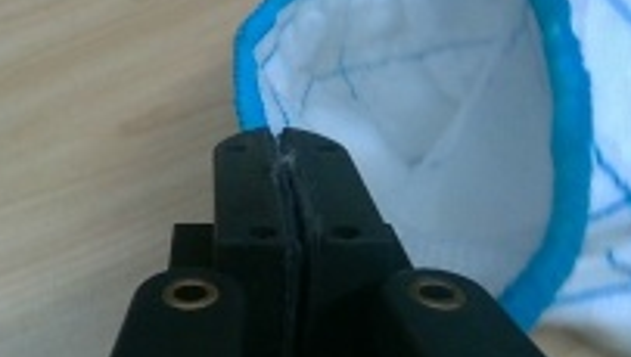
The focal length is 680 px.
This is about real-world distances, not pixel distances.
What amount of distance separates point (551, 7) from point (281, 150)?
7.3cm

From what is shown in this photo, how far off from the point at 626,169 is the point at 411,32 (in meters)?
0.06

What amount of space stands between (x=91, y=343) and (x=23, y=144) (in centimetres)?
7.1

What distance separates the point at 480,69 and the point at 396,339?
0.366 ft

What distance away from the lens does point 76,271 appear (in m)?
0.18

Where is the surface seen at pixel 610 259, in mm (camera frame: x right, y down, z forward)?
(72, 20, 182)

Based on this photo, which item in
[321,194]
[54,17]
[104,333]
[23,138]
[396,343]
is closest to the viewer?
[396,343]

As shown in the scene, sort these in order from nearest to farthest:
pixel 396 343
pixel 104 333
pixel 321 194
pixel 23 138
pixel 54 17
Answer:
pixel 396 343
pixel 321 194
pixel 104 333
pixel 23 138
pixel 54 17

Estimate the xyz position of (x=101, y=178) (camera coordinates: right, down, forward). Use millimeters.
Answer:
(-66, 0, 199)

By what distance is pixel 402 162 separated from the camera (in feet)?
0.56

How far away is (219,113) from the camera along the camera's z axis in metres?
0.22

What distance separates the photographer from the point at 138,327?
65mm

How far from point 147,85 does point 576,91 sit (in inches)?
5.25

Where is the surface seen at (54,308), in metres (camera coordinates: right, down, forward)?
(-0.071, 0.036, 0.175)

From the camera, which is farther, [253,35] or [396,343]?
[253,35]

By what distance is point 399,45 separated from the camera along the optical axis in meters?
0.17

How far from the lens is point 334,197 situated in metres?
0.09

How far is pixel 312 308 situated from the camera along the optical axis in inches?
3.19

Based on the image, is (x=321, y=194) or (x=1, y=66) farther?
(x=1, y=66)

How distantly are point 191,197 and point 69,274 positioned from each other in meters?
0.04

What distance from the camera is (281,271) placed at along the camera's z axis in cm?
8.0

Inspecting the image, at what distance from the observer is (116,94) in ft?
0.71

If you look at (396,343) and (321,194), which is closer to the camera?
(396,343)
